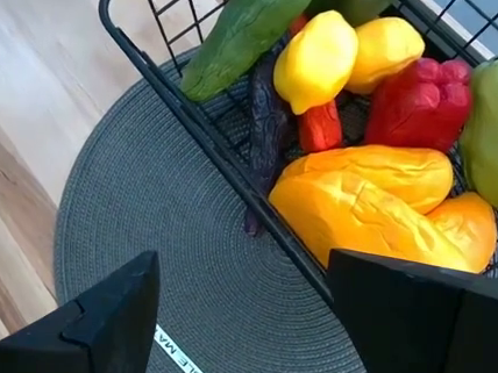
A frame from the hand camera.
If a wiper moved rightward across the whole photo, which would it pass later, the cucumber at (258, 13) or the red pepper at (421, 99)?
the red pepper

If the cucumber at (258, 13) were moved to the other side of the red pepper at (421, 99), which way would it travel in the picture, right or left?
right

